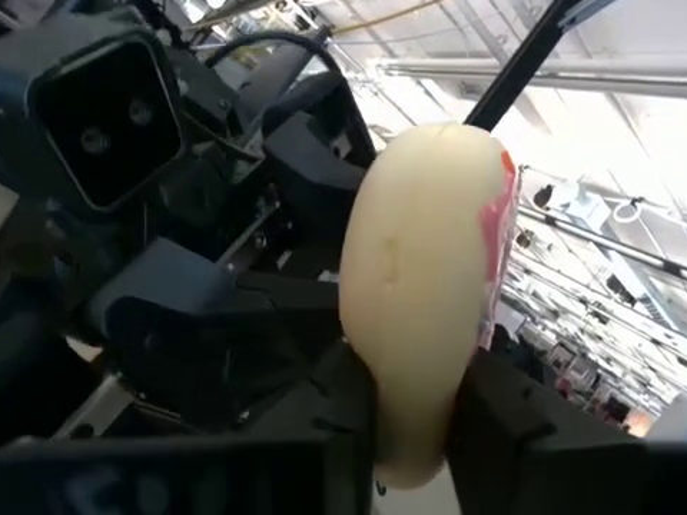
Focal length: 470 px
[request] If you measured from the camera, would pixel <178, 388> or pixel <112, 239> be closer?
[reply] pixel <178, 388>
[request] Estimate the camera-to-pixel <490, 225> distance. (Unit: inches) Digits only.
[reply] 3.0
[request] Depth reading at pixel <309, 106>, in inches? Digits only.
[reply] 7.7
